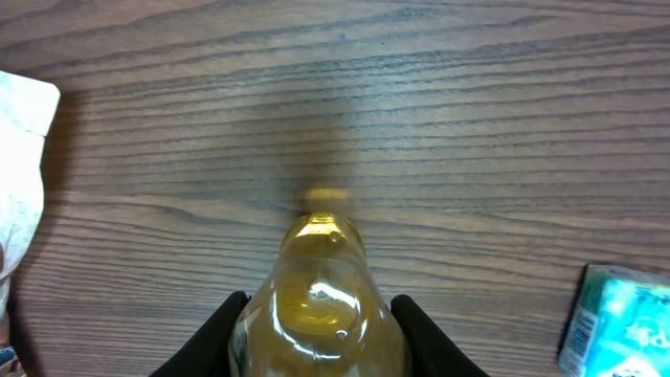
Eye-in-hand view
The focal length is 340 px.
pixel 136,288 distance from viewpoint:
220 mm
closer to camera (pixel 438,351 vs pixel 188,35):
Pixel 438,351
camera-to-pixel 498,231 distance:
216 mm
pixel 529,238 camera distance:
217 mm
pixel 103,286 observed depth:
219 mm
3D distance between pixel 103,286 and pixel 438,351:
232 mm
